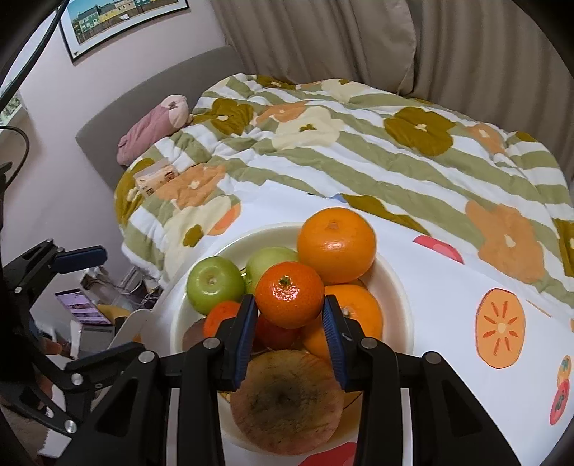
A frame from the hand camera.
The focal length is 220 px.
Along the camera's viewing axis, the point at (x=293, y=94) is 945 millimeters out.
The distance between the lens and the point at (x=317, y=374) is 107 millimeters.
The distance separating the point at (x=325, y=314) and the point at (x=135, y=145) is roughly 1007 millimeters.
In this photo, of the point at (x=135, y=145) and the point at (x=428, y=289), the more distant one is the point at (x=135, y=145).
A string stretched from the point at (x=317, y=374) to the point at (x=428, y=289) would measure 137 millimeters.
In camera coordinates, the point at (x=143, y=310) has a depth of 193 millimeters.
